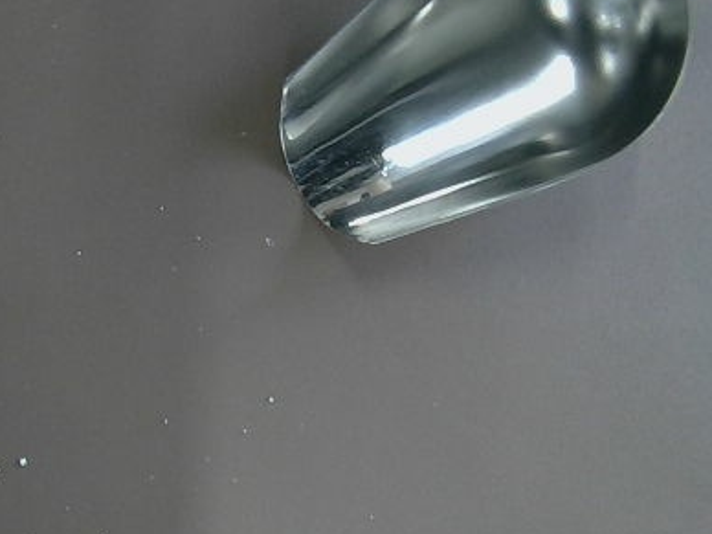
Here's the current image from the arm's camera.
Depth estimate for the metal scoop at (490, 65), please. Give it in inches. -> 13 inches
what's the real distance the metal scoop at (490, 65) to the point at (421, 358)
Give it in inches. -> 5 inches
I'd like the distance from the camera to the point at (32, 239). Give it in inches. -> 13 inches
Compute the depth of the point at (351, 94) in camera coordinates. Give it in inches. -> 13 inches
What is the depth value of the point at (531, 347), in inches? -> 14 inches
